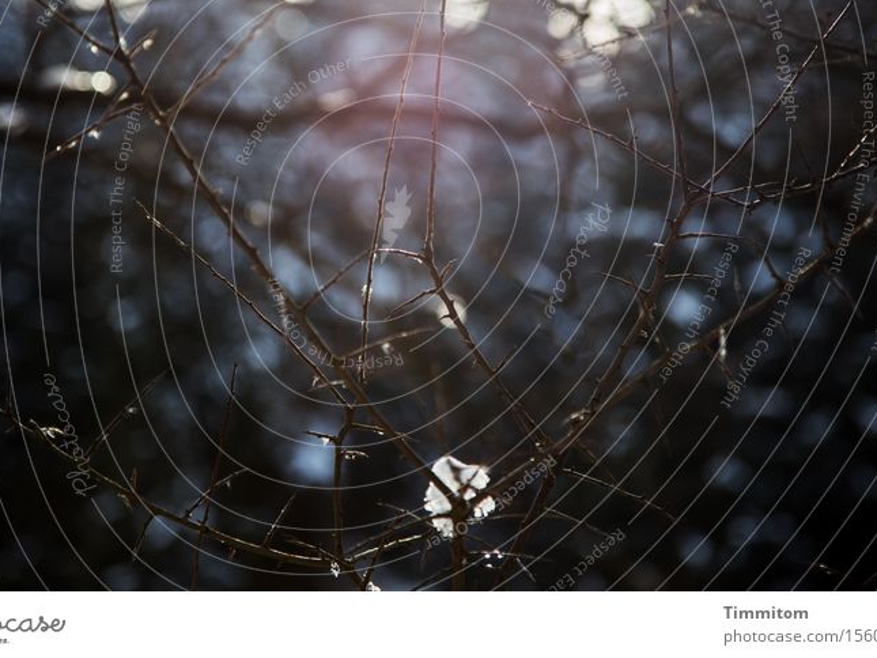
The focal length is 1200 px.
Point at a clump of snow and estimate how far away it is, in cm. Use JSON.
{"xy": [458, 487], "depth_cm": 63.4}
